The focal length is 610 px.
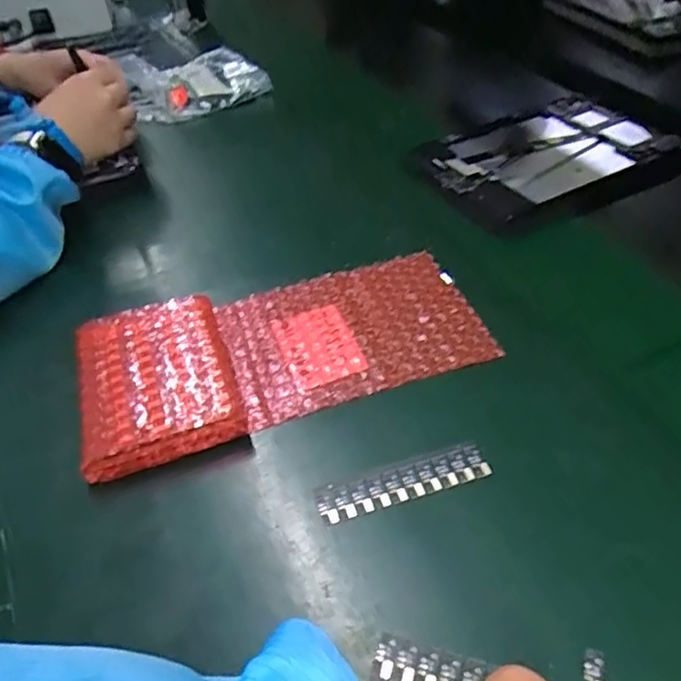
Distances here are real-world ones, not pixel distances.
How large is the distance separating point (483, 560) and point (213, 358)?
0.20 meters

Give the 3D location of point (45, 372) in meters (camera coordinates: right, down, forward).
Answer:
(-0.206, 0.022, 0.426)

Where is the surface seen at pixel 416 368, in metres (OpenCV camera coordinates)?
(0.051, 0.019, 0.405)

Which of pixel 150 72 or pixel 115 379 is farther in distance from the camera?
pixel 150 72

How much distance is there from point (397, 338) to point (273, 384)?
0.305 feet

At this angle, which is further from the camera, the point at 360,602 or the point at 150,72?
the point at 150,72

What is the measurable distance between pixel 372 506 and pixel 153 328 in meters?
0.19

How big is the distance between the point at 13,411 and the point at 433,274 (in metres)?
0.31

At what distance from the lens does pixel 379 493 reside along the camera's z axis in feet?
1.13

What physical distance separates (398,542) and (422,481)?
38mm

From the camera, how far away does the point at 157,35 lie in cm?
94.2

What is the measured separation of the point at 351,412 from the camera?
38.9 cm

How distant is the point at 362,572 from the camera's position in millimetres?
313

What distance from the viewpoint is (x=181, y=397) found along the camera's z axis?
1.215ft

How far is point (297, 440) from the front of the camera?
0.37 metres

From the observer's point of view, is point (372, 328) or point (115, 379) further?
point (372, 328)

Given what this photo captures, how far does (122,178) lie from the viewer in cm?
57.1

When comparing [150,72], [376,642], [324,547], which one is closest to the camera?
[376,642]

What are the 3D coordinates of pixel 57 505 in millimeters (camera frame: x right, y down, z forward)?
(-166, 97, 359)

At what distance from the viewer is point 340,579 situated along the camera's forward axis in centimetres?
31.2

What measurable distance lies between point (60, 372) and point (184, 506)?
0.491 feet

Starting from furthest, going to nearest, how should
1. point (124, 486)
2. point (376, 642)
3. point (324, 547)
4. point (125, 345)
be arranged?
1. point (125, 345)
2. point (124, 486)
3. point (324, 547)
4. point (376, 642)

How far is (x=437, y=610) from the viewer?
300mm
